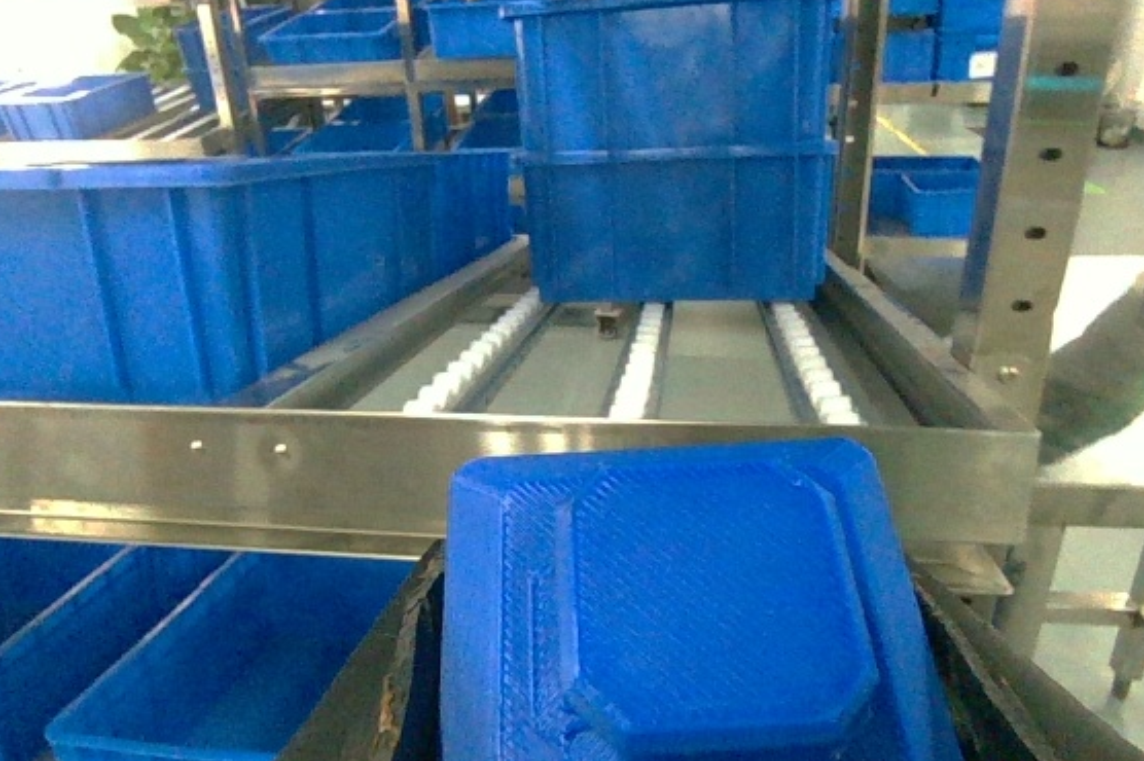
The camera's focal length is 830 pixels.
The width across the large blue bin at pixel 694,221 works out to 16.2cm.
Tip to tip, the large blue bin at pixel 694,221 measures about 32.0cm.
